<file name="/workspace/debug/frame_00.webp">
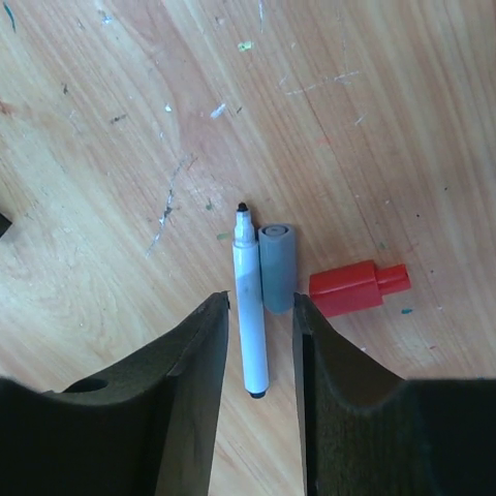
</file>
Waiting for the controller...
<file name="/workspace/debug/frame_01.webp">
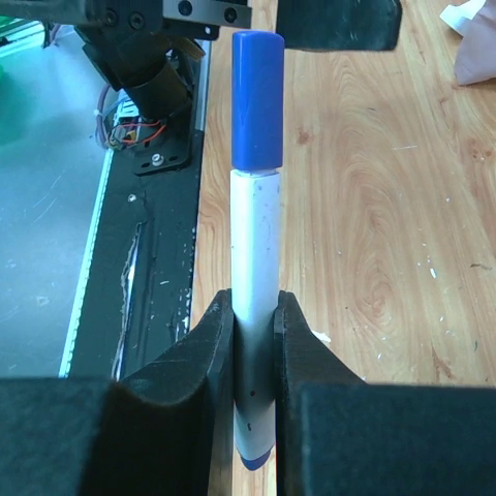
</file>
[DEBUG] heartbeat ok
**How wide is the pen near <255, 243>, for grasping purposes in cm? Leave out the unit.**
1.2

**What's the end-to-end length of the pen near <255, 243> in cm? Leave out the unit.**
11.4

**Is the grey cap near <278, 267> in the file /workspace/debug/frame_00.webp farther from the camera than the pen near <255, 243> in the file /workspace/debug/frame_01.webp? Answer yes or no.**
Yes

